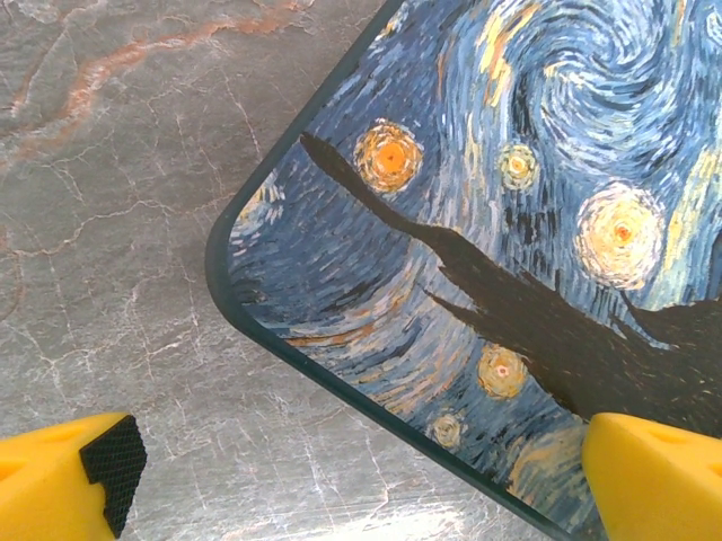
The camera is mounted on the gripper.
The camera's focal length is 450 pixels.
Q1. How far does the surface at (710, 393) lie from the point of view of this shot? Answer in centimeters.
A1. The surface at (710, 393) sits about 10 cm away.

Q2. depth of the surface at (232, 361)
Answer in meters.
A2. Its depth is about 0.15 m.

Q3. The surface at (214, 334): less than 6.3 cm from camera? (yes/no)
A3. no

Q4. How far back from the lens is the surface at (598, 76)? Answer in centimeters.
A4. It's roughly 9 cm from the lens.

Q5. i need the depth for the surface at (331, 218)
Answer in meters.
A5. The surface at (331, 218) sits about 0.08 m away.

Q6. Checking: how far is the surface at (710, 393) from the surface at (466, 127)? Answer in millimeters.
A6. Around 83 mm.

